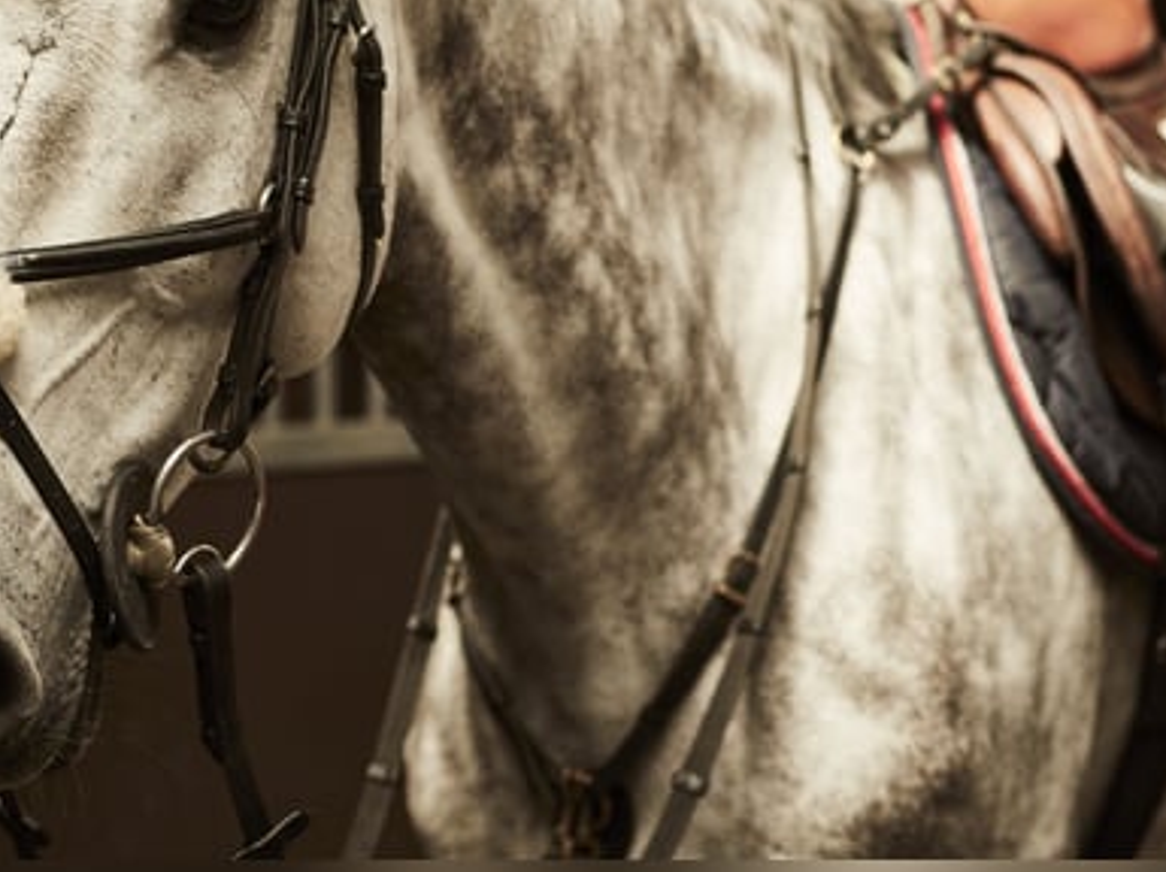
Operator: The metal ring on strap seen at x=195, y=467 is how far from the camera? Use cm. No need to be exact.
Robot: 180
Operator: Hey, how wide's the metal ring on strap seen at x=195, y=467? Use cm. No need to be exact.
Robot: 8
